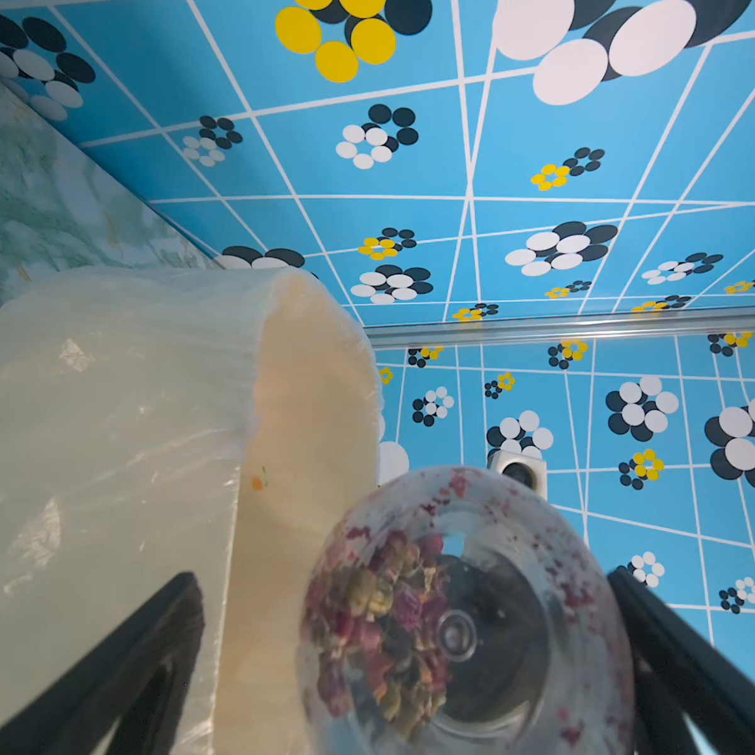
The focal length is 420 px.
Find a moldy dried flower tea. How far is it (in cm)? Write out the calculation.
Position in the image: (376, 620)
Endpoints: (309, 634), (435, 633)
Span in pixels = sqrt((435 - 309)^2 + (634 - 633)^2) = 126 px
True span: about 2.6 cm
Distance = focal length * true span / span in pixels = 420 * 2.6 / 126 = 8.7 cm
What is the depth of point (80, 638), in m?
0.128
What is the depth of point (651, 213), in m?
0.496
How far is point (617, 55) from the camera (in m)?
0.324
